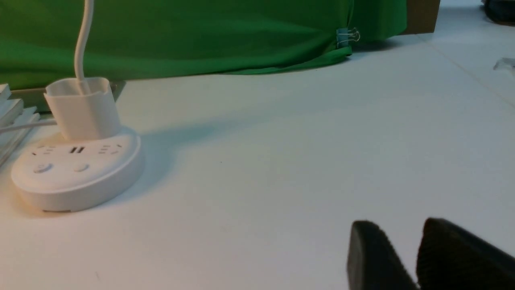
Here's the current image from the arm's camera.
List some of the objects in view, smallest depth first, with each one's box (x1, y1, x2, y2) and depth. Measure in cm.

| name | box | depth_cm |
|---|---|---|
| white power strip | [11, 128, 144, 211] | 36.6 |
| white power adapter | [11, 0, 144, 211] | 38.3 |
| gray metal part | [10, 81, 126, 114] | 59.1 |
| green cloth | [0, 0, 406, 89] | 60.4 |
| brown cardboard box | [402, 0, 440, 34] | 71.5 |

